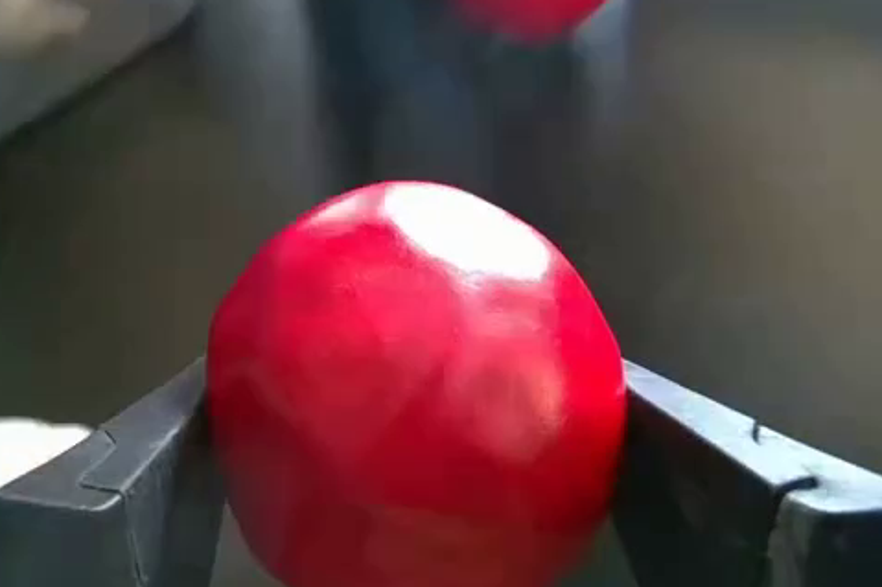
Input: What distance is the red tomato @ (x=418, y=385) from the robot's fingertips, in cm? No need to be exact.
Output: 4 cm
